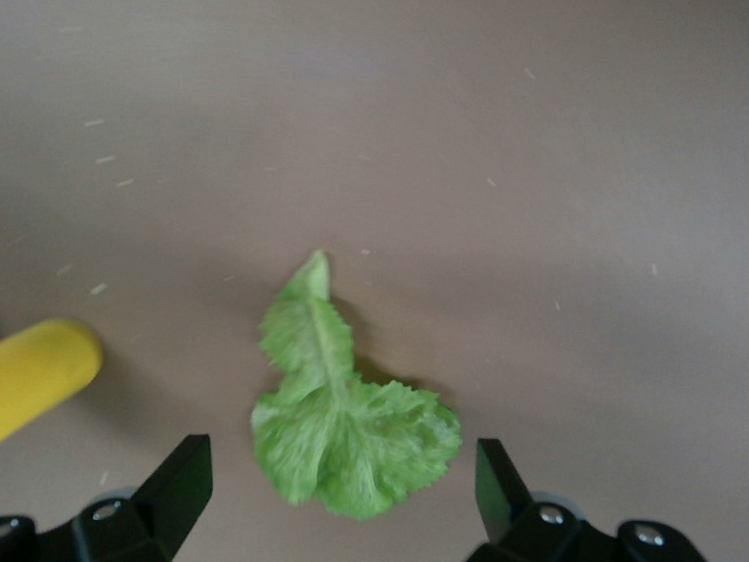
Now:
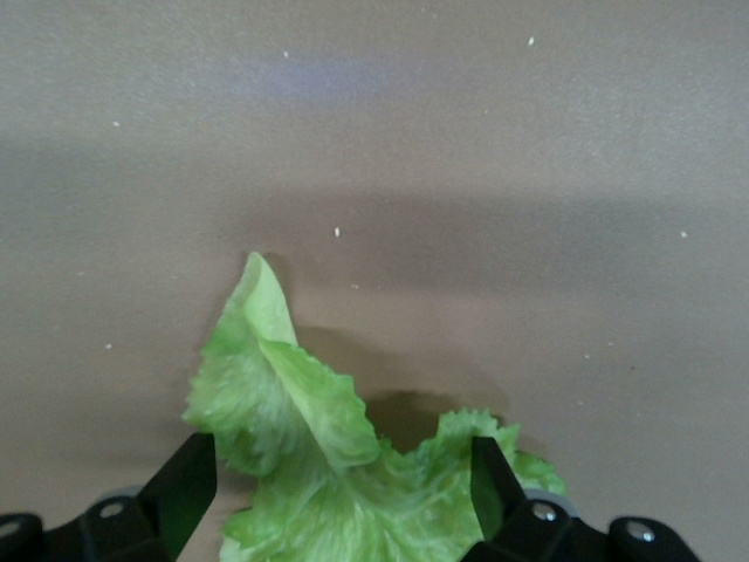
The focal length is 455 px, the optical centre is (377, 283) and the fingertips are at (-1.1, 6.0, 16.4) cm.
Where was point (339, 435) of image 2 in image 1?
[336, 357]
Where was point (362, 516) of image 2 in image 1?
[338, 410]
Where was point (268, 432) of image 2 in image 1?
[299, 348]
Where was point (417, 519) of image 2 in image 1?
[370, 422]
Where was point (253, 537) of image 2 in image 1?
[275, 405]
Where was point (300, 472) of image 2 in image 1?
[311, 374]
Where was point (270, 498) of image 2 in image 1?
[291, 385]
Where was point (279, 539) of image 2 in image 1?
[288, 412]
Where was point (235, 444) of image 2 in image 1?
[280, 350]
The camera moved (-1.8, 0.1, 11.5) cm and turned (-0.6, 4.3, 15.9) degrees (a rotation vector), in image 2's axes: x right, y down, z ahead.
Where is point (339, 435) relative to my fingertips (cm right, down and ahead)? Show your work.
Match in image 1: (336, 357)
Lens distortion: small
Corrected for the turn = (336, 357) rotated by (0.6, -4.3, -15.9) degrees = (323, 366)
Shift in y = 366 − 435 = -69 px
Pixels from centre = 366 − 283 = 83 px
Depth = (focal length × move down − pixels from centre × move ahead) / shift = (455 × 0.1 − 83 × 11.5) / (-69) = (45.5 − 954.5) / (-69) = -909 / (-69) = 13.2 cm
Right of the camera = (x − centre x) × depth / focal length = (339 − 377) × 13.2 / 455 = -1.1 cm
Down from the camera = (y − centre y) × depth / focal length = (435 − 283) × 13.2 / 455 = 4.4 cm
Offset = (right, down, depth) − fingertips = (-1.1, 4.4, 13.2) − (-1.1, 6.0, 16.4) = (0.0, -1.6, -3.2) cm
Would closing now pinch that exact spot? no
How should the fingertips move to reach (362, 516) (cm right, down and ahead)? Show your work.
Match in image 1: (338, 410)
Lens distortion: small
Corrected for the turn = (338, 410) rotated by (0.6, -4.3, -15.9) degrees = (340, 416)
Shift in y = 416 − 516 = -100 px
Pixels from centre = 416 − 283 = 133 px
Depth = (focal length × move down − pixels from centre × move ahead) / shift = (455 × 0.1 − 133 × 11.5) / (-100) = (45.5 − 1529.5) / (-100) = -1484 / (-100) = 14.8 cm
Right of the camera = (x − centre x) × depth / focal length = (362 − 377) × 14.8 / 455 = -0.5 cm
Down from the camera = (y − centre y) × depth / focal length = (516 − 283) × 14.8 / 455 = 7.6 cm
Offset = (right, down, depth) − fingertips = (-0.5, 7.6, 14.8) − (-1.1, 6.0, 16.4) = (0.6, 1.6, -1.6) cm
Would closing now pinch that exact spot? maybe
